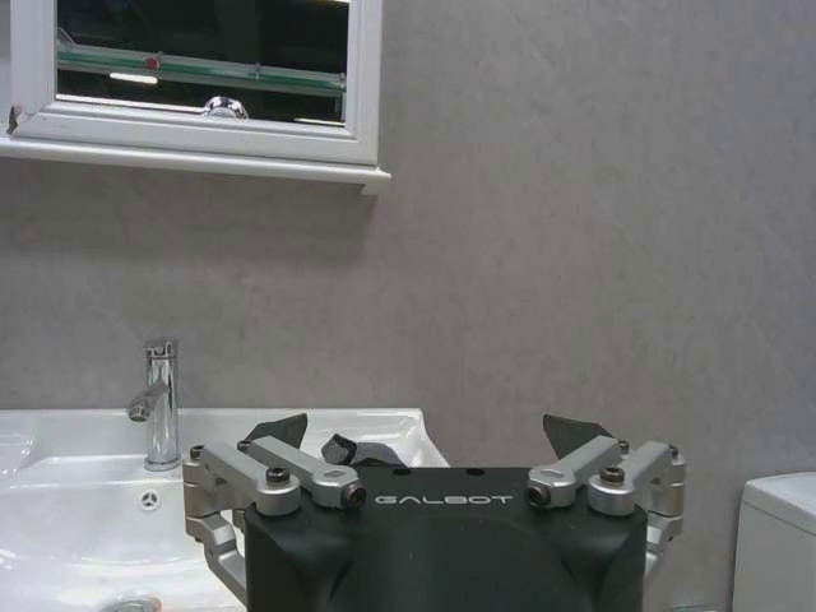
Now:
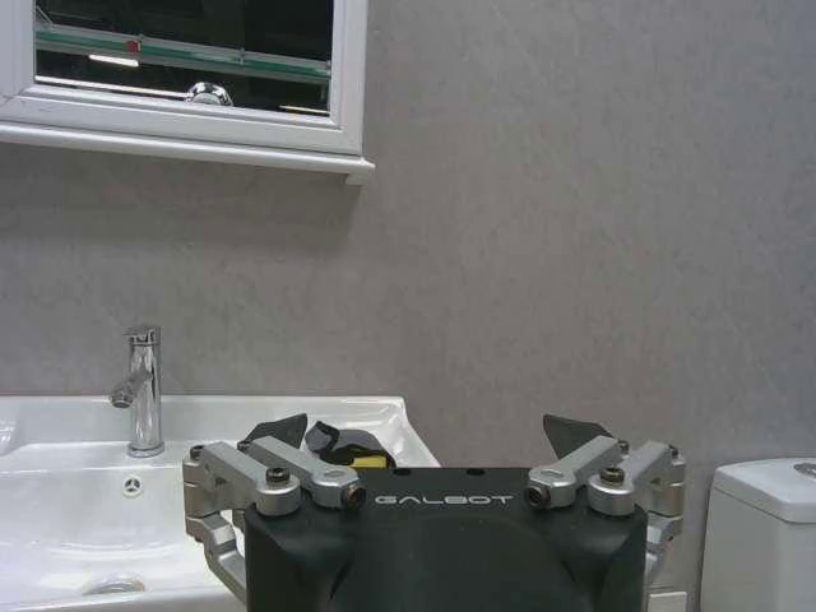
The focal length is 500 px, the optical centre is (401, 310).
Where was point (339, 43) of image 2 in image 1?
[354, 56]
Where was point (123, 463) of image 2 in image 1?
[140, 477]
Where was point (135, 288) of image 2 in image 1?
[153, 301]
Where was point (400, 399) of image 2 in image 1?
[418, 411]
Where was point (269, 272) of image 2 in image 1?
[285, 284]
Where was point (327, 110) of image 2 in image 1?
[341, 121]
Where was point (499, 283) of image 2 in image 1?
[517, 293]
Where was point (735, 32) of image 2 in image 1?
[756, 34]
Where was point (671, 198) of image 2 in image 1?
[692, 203]
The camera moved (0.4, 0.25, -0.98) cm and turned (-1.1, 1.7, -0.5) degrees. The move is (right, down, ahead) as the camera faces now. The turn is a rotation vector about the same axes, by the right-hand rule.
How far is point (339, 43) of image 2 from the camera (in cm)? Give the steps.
In image 1: (354, 56)
Lens distortion: small
With the camera's turn undone = (354, 56) rotated by (1.1, -1.7, 0.5) degrees = (341, 42)
Disparity in x = 341 − 339 = 2 px, too small to triangulate
Depth by eye ≈ 71.7 cm
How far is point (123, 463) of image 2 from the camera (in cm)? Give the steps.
In image 1: (140, 477)
Lens distortion: small
With the camera's turn undone = (140, 477) rotated by (1.1, -1.7, 0.5) degrees = (121, 467)
Disparity in y = 467 − 463 = 4 px, too small to triangulate
Depth by eye ≈ 70.5 cm
